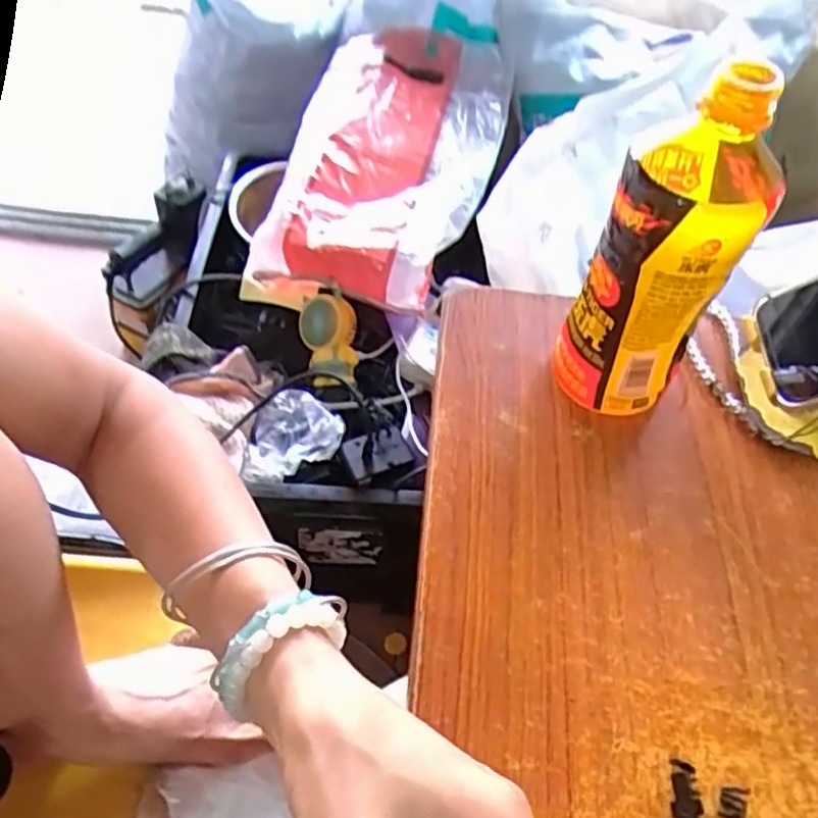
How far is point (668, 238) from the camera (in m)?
0.331
